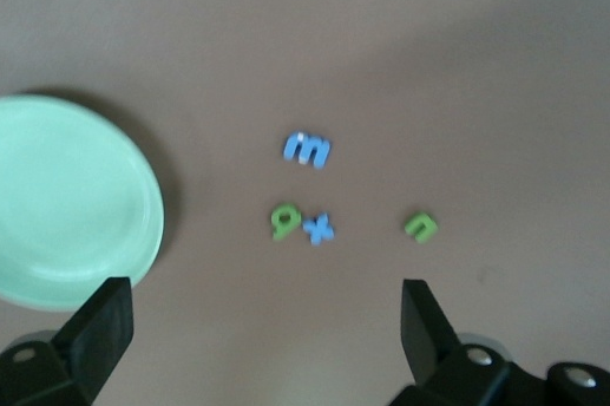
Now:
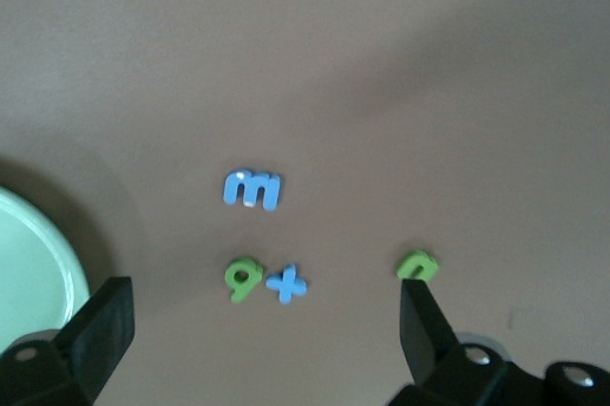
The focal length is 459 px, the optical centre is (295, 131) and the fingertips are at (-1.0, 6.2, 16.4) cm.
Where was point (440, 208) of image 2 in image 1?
[444, 179]
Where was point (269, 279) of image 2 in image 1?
[305, 223]
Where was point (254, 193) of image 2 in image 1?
[308, 153]
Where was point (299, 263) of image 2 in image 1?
[330, 213]
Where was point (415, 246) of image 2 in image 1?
[421, 208]
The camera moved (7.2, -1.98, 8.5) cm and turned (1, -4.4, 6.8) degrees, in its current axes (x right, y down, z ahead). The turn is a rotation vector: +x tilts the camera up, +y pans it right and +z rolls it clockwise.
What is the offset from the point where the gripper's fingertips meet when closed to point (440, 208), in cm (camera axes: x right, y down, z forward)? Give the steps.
Same point in image 1: (444, 179)
Lens distortion: small
With the camera's turn undone = (444, 179) rotated by (-1, 4.4, -6.8) degrees = (490, 168)
Shift in x = 490 - 440 = 50 px
Pixels from centre = 490 - 295 = 195 px
Depth = (focal length · move right - pixels from centre · move ahead) / shift = (459 · 7.2 - 195 · 8.5) / 50 = (3304.8 - 1657.5) / 50 = 1647.3 / 50 = 32.9 cm
Right of the camera = (x - centre x) · depth / focal length = (440 - 295) · 32.9 / 459 = 10.4 cm
Down from the camera = (y - centre y) · depth / focal length = (208 - 131) · 32.9 / 459 = 5.5 cm
Offset = (right, down, depth) - fingertips = (10.4, 5.5, 32.9) - (-1.0, 6.2, 16.4) = (11.4, -0.7, 16.5) cm
Between the fingers? no
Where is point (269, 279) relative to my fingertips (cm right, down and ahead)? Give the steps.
Same point in image 1: (305, 223)
Lens distortion: small
With the camera's turn undone = (305, 223) rotated by (-1, 4.4, -6.8) degrees = (352, 228)
Shift in x = 352 - 269 = 83 px
Pixels from centre = 352 - 295 = 57 px
Depth = (focal length · move right - pixels from centre · move ahead) / shift = (459 · 7.2 - 57 · 8.5) / 83 = (3304.8 - 484.5) / 83 = 2820.3 / 83 = 34.0 cm
Right of the camera = (x - centre x) · depth / focal length = (269 - 295) · 34.0 / 459 = -1.9 cm
Down from the camera = (y - centre y) · depth / focal length = (279 - 131) · 34.0 / 459 = 11.0 cm
Offset = (right, down, depth) - fingertips = (-1.9, 11.0, 34.0) - (-1.0, 6.2, 16.4) = (-0.9, 4.8, 17.6) cm
Between the fingers? no
